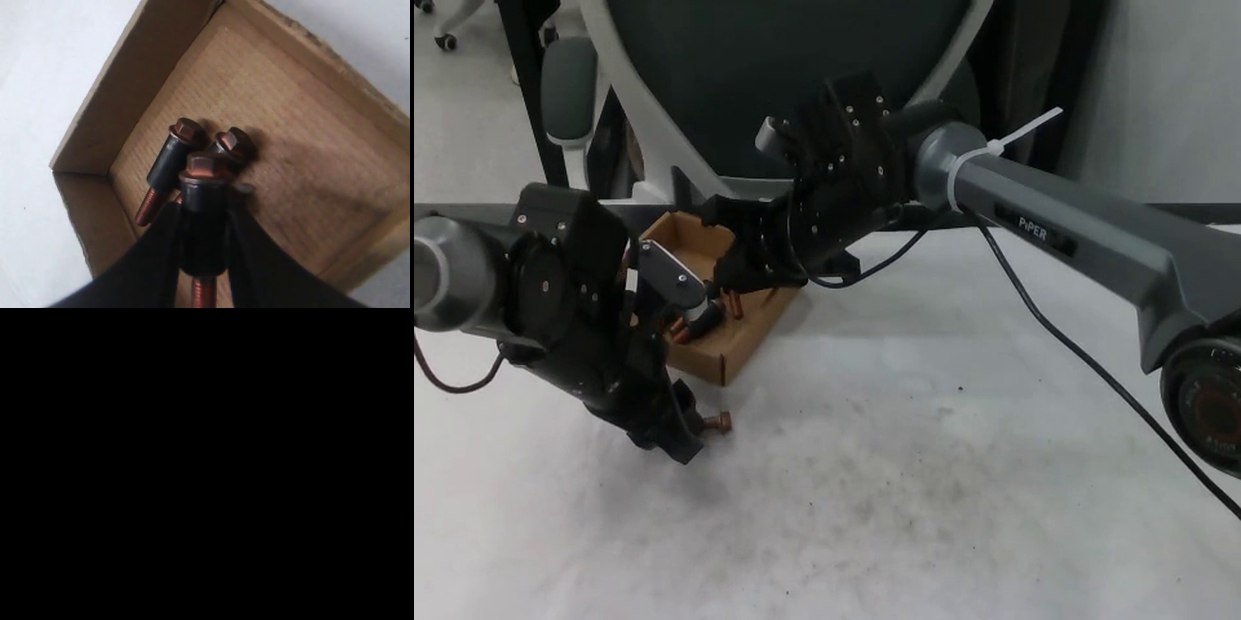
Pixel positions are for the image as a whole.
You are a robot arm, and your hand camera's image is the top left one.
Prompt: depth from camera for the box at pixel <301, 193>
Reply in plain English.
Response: In camera coordinates, the box at pixel <301, 193> has a depth of 0.147 m.

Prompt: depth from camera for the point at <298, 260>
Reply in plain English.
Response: In camera coordinates, the point at <298, 260> has a depth of 0.145 m.

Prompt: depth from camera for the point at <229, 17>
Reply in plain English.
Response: In camera coordinates, the point at <229, 17> has a depth of 0.181 m.

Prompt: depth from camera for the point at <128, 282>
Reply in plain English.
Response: In camera coordinates, the point at <128, 282> has a depth of 0.068 m.

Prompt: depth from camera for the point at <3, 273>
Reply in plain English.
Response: In camera coordinates, the point at <3, 273> has a depth of 0.327 m.

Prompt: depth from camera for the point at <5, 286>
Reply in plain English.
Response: In camera coordinates, the point at <5, 286> has a depth of 0.321 m.

